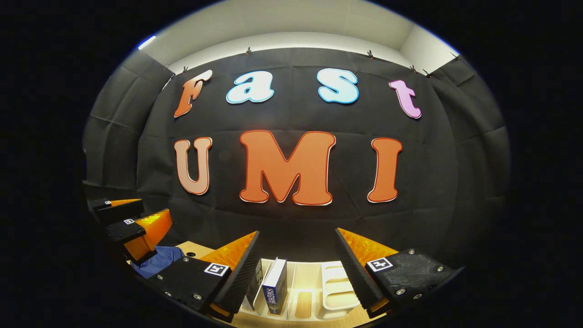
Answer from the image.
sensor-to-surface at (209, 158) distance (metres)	0.55
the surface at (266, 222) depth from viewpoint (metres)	0.54
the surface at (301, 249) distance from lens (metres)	0.55
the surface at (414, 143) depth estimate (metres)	0.48
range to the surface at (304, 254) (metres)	0.55
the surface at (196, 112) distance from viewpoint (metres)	0.55
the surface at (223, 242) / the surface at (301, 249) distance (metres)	0.39
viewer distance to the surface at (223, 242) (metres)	0.59
